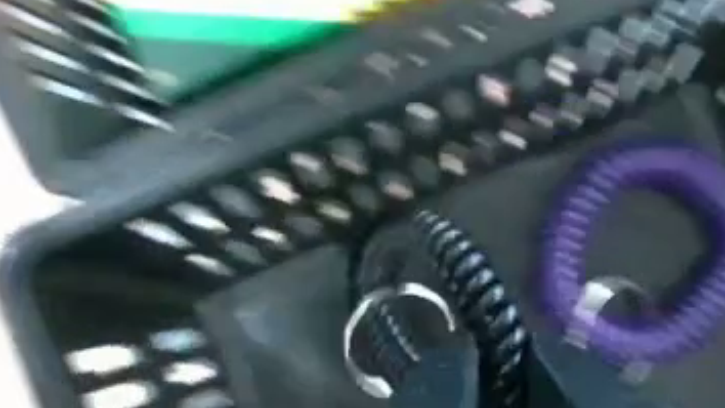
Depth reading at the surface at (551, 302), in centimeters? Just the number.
14.7
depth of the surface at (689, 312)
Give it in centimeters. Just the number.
14.6
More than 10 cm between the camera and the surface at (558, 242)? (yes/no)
Yes.
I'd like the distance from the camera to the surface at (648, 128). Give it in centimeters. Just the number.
15.1
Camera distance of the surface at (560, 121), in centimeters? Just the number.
14.1
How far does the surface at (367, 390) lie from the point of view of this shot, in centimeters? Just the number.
15.1
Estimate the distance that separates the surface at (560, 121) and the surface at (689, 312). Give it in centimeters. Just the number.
5.4
